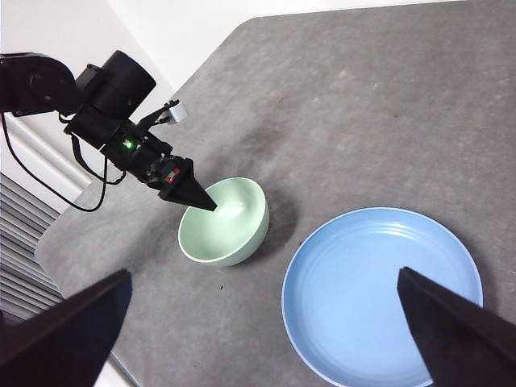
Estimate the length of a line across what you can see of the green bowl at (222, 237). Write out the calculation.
True span ≈ 13.2 cm
Edges: (192, 259), (261, 189)
Span in the image = √((261 - 192)² + (259 - 189)²) = 98 px
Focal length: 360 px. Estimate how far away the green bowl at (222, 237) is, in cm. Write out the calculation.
Distance = focal length × true span / span in the image = 360 × 13.2 / 98 = 48.5 cm
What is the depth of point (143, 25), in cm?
123.1
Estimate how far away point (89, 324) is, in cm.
9.8
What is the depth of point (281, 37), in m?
0.844
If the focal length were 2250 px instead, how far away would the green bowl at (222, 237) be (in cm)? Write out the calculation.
Distance = focal length × true span / span in the image = 2250 × 13.2 / 98 = 303.1 cm
